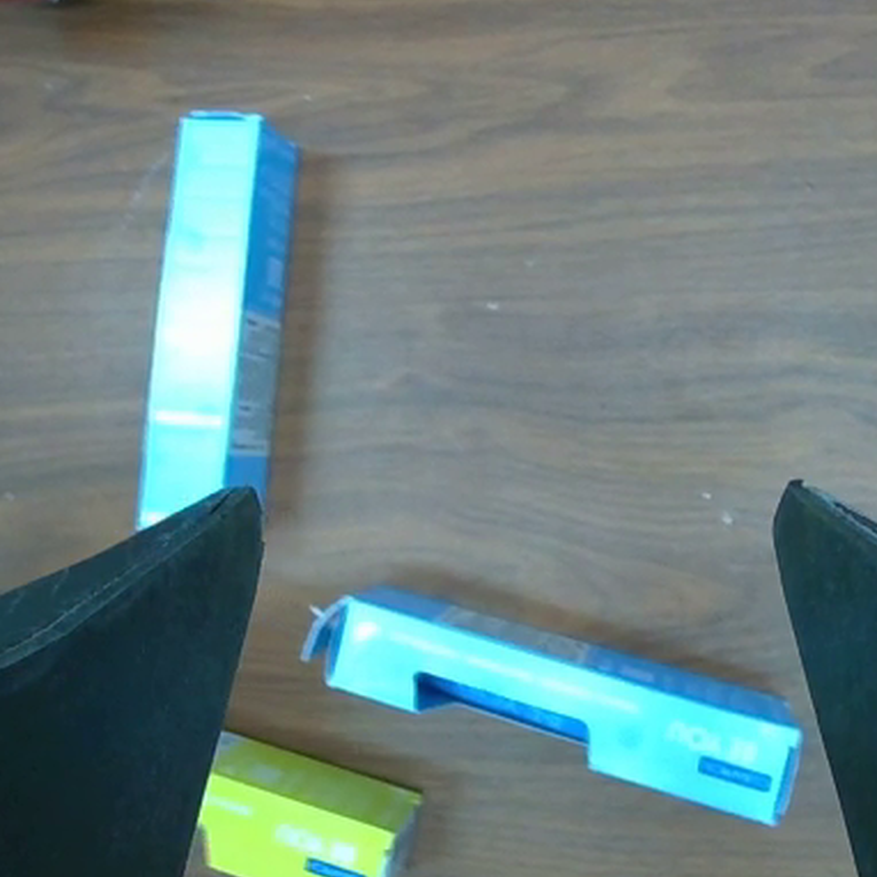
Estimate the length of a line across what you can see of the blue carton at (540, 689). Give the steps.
True span ≈ 16.9 cm
Opposite edges: (317, 619), (795, 769)
Apparent span = √((795 − 317)² + (769 − 619)²) = 501 px
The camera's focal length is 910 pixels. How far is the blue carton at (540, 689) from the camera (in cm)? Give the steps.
Distance from the camera = focal length × true span ÷ apparent span = 910 × 16.9 ÷ 501 = 30.7 cm
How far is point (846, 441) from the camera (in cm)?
32.8
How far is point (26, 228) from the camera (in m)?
0.390
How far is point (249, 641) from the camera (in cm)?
36.1
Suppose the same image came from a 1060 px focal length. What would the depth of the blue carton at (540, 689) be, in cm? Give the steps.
Distance from the camera = focal length × true span ÷ apparent span = 1060 × 16.9 ÷ 501 = 35.8 cm
